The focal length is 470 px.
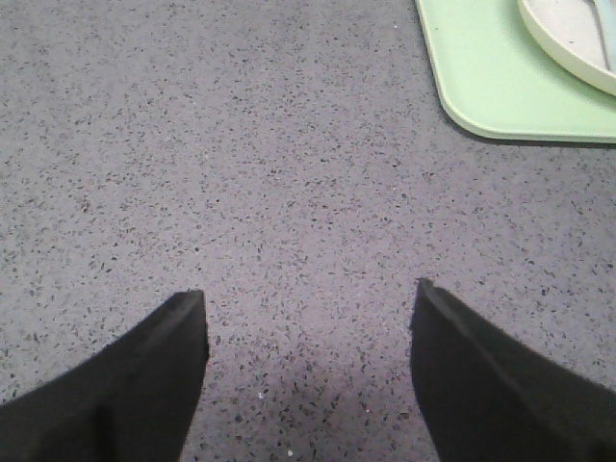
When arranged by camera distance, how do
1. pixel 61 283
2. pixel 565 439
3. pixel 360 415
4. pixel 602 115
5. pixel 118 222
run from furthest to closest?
pixel 602 115 → pixel 118 222 → pixel 61 283 → pixel 360 415 → pixel 565 439

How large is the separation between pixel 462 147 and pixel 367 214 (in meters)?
0.086

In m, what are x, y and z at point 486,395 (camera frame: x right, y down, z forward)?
(0.030, 0.032, 0.082)

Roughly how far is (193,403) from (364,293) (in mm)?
147

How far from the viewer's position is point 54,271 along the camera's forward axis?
23.3cm

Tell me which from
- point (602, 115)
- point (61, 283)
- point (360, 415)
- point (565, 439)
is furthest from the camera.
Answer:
point (602, 115)

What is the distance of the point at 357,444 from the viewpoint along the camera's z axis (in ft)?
0.663

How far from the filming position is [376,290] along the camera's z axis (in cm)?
24.3

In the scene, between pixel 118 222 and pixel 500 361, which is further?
pixel 118 222

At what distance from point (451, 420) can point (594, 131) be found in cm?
28.2

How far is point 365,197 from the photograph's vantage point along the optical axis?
10.79 inches

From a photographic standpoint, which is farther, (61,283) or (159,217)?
(159,217)

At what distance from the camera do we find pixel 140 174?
10.58 inches

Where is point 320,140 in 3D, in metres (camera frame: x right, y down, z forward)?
(0.008, -0.044, 0.295)

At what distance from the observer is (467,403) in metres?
0.089

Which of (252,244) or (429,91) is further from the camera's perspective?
(429,91)

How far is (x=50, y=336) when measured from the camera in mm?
216

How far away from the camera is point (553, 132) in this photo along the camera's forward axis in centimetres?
30.1

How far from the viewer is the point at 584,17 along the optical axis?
1.279 ft

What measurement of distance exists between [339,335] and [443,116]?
0.558 feet

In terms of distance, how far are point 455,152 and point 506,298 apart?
99mm

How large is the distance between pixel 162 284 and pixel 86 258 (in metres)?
0.041

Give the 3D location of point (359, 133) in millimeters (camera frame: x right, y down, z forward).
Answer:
(32, -49, 302)
